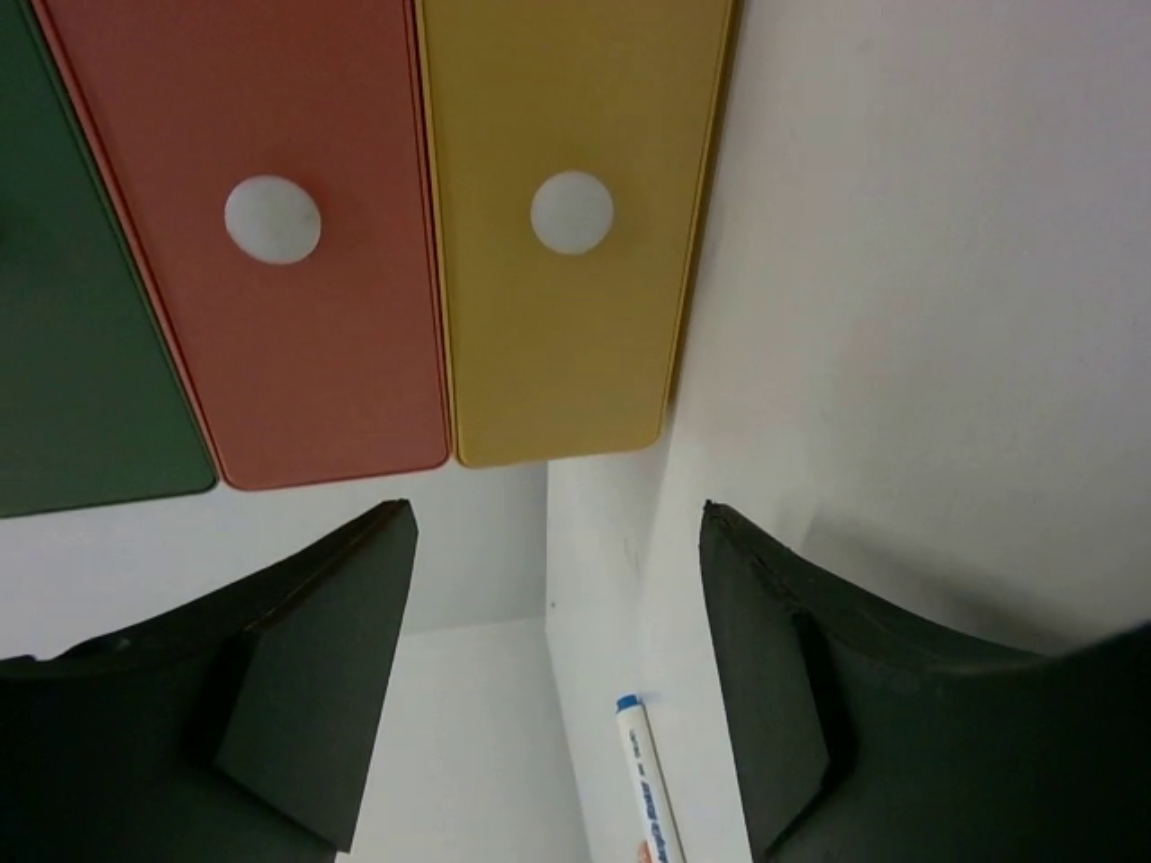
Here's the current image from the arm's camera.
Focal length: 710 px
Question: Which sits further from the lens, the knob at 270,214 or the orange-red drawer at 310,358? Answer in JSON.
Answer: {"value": "orange-red drawer"}

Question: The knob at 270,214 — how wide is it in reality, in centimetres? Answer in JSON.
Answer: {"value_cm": 2.1}

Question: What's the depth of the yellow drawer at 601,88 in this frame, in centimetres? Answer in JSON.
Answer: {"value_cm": 16.5}

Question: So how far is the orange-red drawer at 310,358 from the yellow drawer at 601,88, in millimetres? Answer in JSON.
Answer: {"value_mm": 106}

